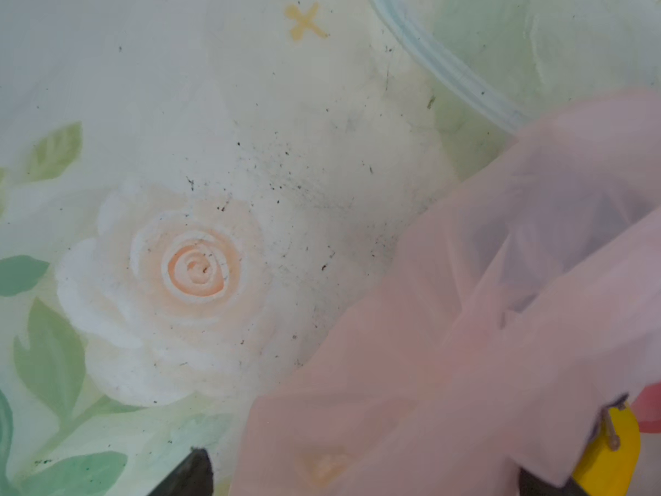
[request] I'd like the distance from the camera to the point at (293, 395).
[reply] 0.181 m
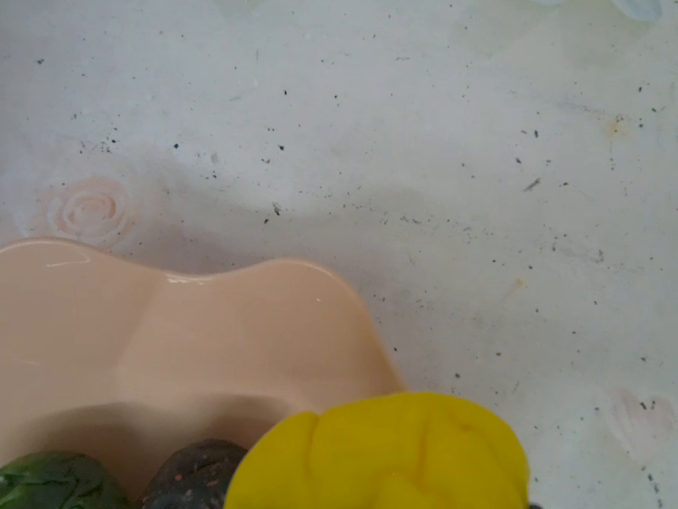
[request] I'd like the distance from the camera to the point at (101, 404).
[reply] 0.184 m
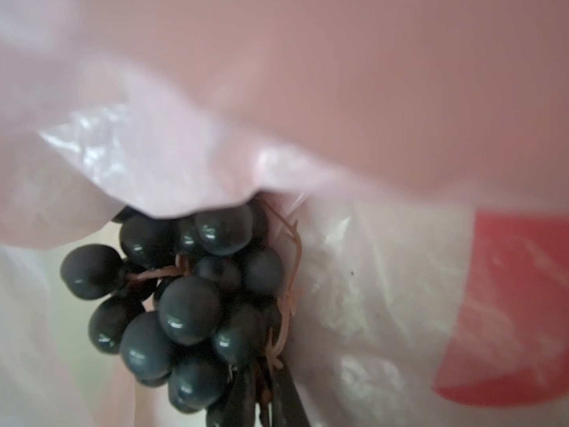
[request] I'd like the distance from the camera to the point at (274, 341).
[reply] 0.096 m
